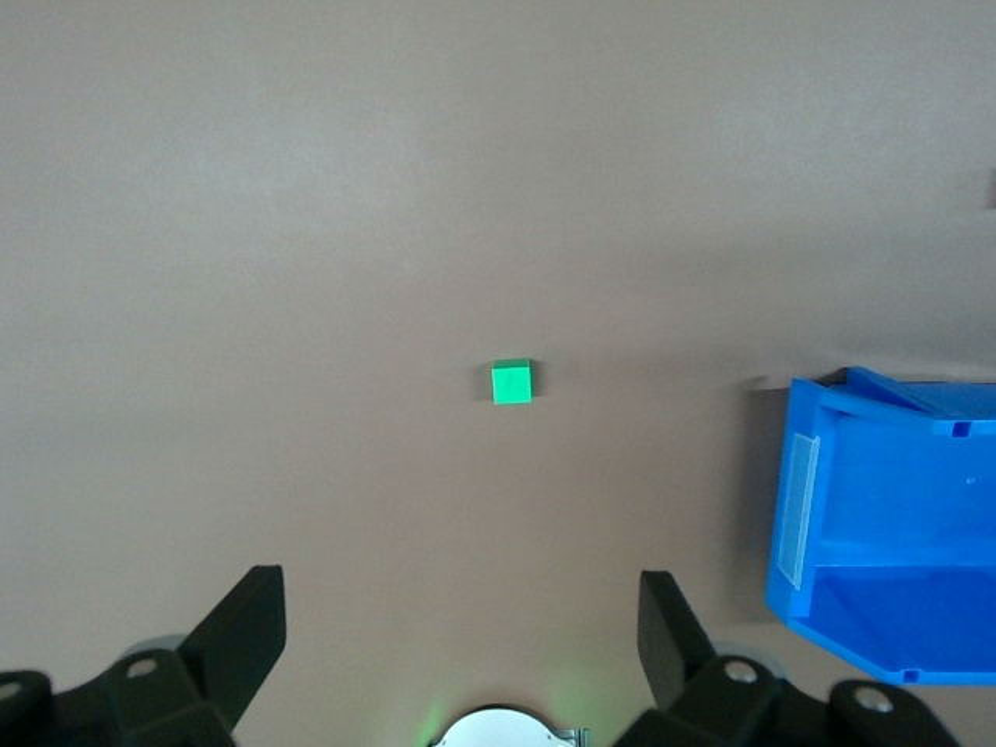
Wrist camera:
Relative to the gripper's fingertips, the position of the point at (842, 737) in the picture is lower.
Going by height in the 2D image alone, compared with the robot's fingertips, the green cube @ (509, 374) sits higher.
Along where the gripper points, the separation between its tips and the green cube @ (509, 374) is 406 millimetres.
